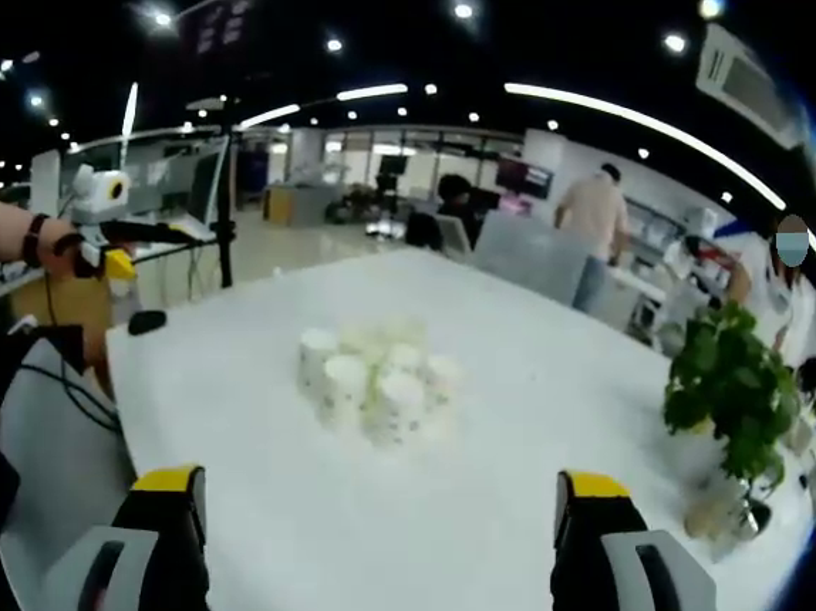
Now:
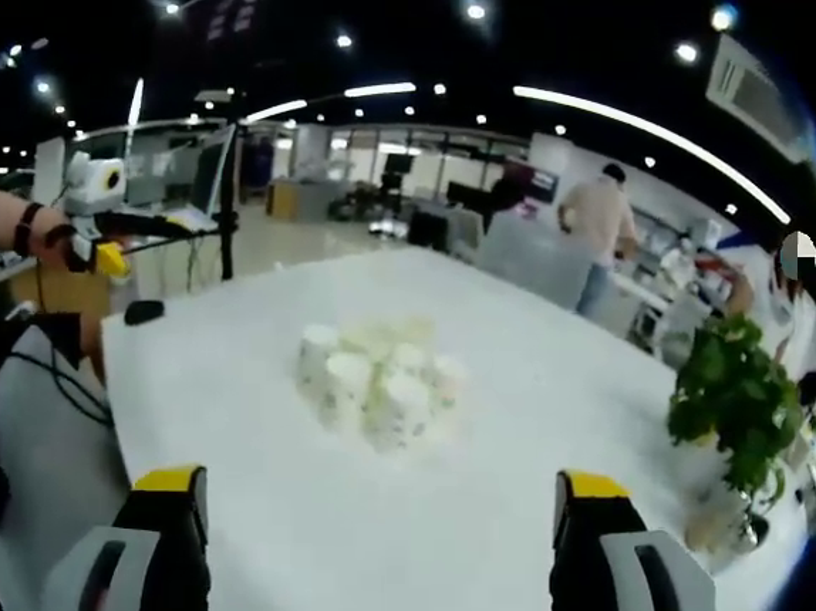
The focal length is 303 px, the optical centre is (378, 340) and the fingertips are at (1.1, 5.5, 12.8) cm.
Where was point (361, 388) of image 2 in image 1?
[359, 389]
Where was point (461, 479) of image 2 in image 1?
[457, 474]
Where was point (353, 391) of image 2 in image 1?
[350, 392]
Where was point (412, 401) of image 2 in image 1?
[407, 399]
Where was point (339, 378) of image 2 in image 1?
[336, 381]
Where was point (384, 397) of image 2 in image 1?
[380, 396]
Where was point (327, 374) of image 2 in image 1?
[325, 377]
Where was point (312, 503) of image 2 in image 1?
[312, 499]
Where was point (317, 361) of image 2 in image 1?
[316, 365]
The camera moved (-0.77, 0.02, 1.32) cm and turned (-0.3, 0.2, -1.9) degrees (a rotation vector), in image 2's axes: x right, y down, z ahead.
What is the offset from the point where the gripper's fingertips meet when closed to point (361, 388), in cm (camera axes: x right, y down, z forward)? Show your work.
In image 1: (359, 389)
Lens distortion: small
Corrected for the turn = (359, 389) rotated by (0.3, -0.2, 1.9) degrees = (356, 387)
Shift in x = 356 - 361 = -5 px, too small to triangulate
Depth by eye ≈ 33.3 cm
Right of the camera = (x - centre x) × depth / focal length = (361 - 378) × 33.3 / 303 = -1.9 cm
Down from the camera = (y - centre y) × depth / focal length = (388 - 340) × 33.3 / 303 = 5.3 cm
From the fingertips = (right, down, depth) - fingertips = (-1.9, 5.3, 33.3) - (1.1, 5.5, 12.8) = (-3.0, -0.2, 20.5) cm
Between the fingers? no
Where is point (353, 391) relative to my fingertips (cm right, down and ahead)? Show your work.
In image 1: (350, 392)
Lens distortion: small
Corrected for the turn = (350, 392) rotated by (0.3, -0.2, 1.9) degrees = (347, 389)
Shift in x = 347 - 353 = -6 px, too small to triangulate
Depth by eye ≈ 32.7 cm
Right of the camera = (x - centre x) × depth / focal length = (353 - 378) × 32.7 / 303 = -2.7 cm
Down from the camera = (y - centre y) × depth / focal length = (391 - 340) × 32.7 / 303 = 5.5 cm
From the fingertips = (right, down, depth) - fingertips = (-2.7, 5.5, 32.7) - (1.1, 5.5, 12.8) = (-3.8, 0.0, 19.9) cm
Between the fingers? no
